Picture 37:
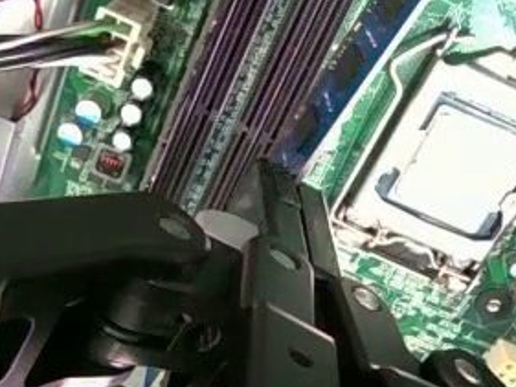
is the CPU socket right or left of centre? right
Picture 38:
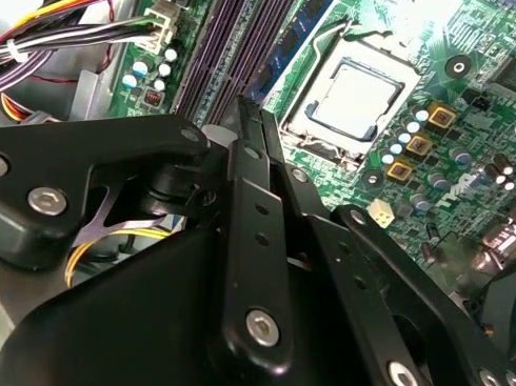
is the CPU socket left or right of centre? right
